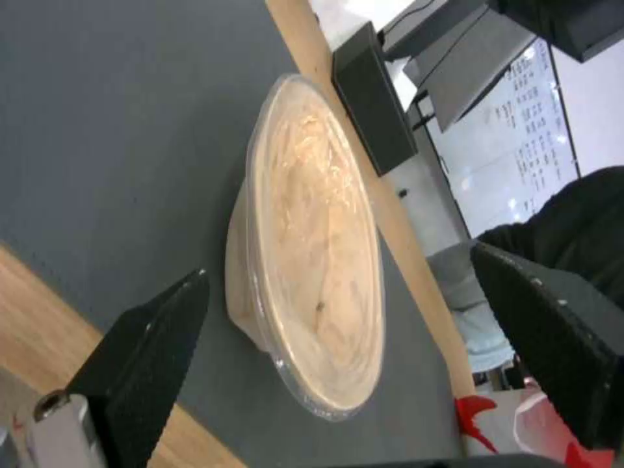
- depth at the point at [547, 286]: 8.4 centimeters
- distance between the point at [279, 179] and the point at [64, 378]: 14.9 centimeters
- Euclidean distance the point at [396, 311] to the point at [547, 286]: 42.1 centimeters
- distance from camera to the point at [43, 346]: 11.4 centimeters
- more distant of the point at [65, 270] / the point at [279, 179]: the point at [279, 179]
